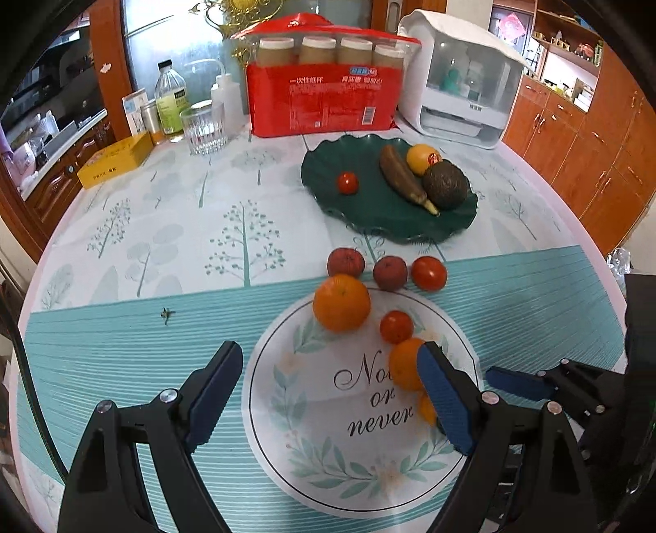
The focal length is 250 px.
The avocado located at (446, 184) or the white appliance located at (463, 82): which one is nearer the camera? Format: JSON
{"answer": "avocado"}

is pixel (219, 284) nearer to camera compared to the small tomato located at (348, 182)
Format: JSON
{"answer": true}

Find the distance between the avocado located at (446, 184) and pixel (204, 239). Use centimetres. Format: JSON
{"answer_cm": 28.7}

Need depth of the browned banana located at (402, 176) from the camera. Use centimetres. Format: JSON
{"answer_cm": 27.8}

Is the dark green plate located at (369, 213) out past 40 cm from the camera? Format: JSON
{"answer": false}

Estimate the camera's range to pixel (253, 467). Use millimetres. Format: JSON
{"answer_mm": 141}

